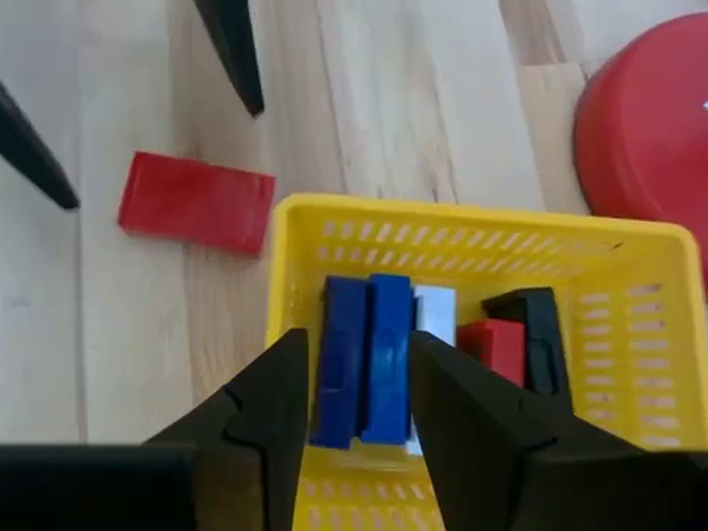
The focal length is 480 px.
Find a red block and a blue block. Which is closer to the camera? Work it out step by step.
Red block: pixel (193, 201), depth: about 20.4 cm
Blue block: pixel (345, 289), depth: about 18.0 cm
Comparison: 18.0 < 20.4
Closer: blue block
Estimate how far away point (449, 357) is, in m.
0.090
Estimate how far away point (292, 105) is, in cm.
23.5
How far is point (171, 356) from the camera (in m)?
0.204
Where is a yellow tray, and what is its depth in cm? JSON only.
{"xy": [617, 266], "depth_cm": 19.5}
